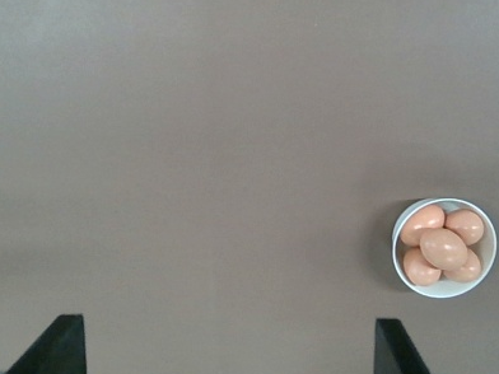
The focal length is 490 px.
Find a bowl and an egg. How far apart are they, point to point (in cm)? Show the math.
Bowl: at (446, 288), depth ≈ 56.5 cm
Egg: at (429, 216), depth ≈ 55.4 cm
Difference across the image ≈ 8.7 cm
Depth difference = 56.5 − 55.4 = 1.1 cm
Straight-line distance = √(difference across the image² + depth difference²) = √(8.7² + 1.1²) = 8.8 cm
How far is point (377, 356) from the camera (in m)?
0.142
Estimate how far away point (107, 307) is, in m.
0.612
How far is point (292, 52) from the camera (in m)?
0.561
